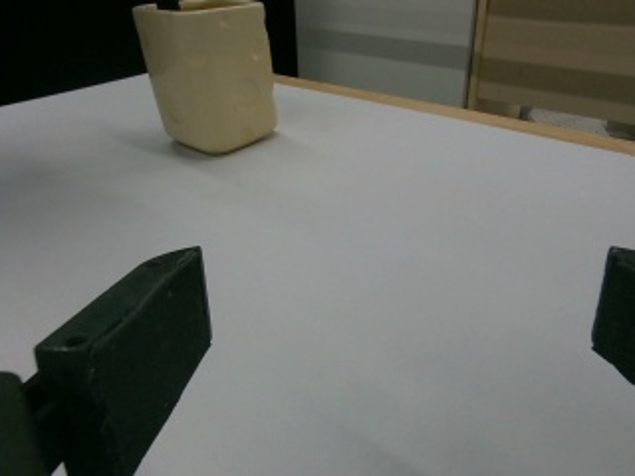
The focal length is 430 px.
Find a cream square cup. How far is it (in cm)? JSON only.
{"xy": [203, 42], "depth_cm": 31.0}
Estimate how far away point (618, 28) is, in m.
1.17
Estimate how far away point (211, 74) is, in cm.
32.3
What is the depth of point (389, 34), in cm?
153.0
